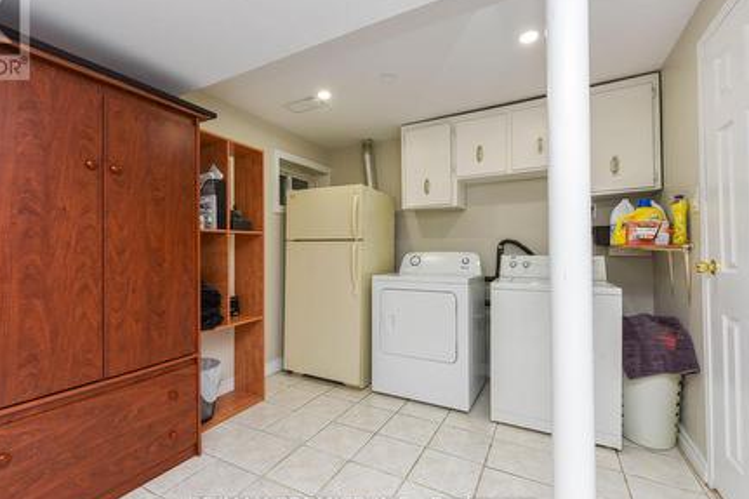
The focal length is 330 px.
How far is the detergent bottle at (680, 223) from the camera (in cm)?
180.1
